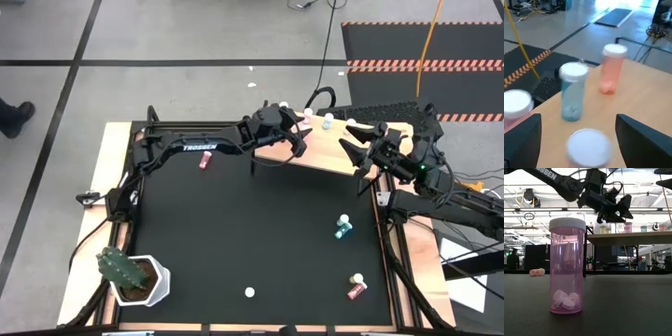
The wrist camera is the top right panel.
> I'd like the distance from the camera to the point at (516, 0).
3912 mm
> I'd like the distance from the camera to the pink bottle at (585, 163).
100 mm
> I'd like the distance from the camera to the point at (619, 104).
240 mm
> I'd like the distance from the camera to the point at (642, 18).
4147 mm
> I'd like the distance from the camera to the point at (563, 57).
2451 mm
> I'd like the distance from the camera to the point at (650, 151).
74 mm
